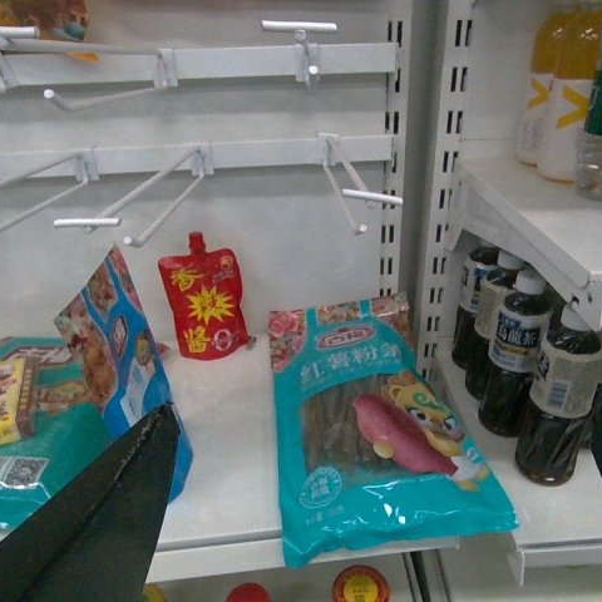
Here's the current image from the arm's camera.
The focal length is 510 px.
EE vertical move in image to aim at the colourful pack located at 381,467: down
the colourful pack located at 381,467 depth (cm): 46.6
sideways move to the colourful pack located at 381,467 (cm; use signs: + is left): -3.7
